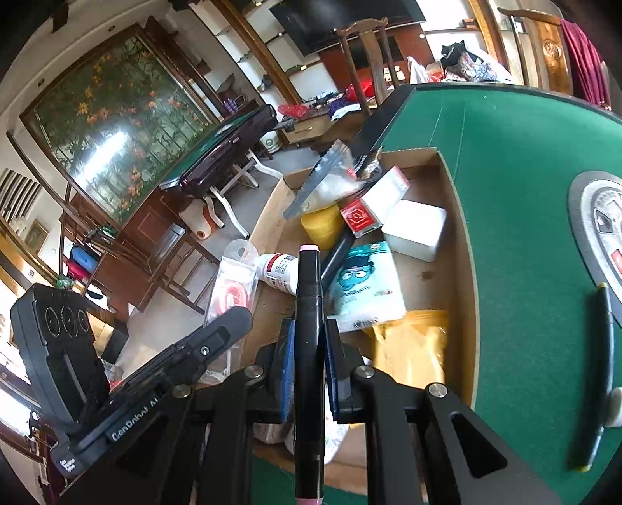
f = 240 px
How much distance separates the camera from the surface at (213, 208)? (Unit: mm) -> 2128 millimeters
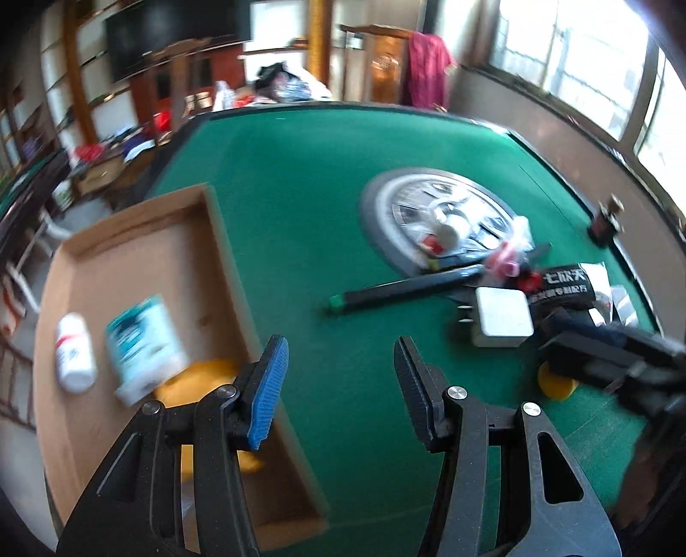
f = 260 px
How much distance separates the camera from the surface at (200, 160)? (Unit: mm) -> 352 millimeters
